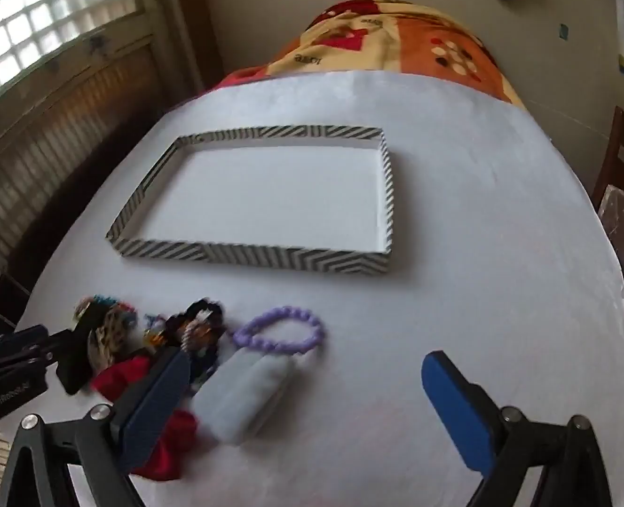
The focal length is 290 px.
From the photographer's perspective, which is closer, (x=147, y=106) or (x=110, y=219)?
(x=110, y=219)

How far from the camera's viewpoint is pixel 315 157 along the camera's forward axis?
0.395 meters

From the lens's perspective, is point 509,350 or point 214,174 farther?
point 214,174

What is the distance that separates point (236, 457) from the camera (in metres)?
0.178

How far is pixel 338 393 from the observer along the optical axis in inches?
8.17

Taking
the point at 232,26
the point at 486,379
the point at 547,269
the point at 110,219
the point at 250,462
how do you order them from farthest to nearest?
the point at 232,26 → the point at 110,219 → the point at 547,269 → the point at 486,379 → the point at 250,462

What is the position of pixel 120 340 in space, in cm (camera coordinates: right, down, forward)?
(-17.1, 7.6, 20.8)

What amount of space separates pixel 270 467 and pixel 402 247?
23.9cm

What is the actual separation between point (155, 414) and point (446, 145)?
0.466 meters

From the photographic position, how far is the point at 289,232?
12.31 inches

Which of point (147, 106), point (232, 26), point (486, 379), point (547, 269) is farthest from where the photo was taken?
point (232, 26)

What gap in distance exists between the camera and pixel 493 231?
29.4cm

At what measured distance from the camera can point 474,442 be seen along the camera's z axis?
6.1cm

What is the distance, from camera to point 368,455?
0.573 feet

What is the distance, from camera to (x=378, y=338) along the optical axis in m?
0.233

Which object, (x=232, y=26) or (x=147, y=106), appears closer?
(x=147, y=106)

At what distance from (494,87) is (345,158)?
1.309 ft

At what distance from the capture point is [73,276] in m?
0.304

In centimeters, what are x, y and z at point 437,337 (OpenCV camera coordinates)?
(11.0, 7.2, 22.8)

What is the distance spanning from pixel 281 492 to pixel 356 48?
67.7 centimetres

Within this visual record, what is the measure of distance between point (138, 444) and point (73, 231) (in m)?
0.475

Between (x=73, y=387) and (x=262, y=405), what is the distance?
0.211m

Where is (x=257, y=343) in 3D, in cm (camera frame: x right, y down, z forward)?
(-4.0, 6.7, 20.4)
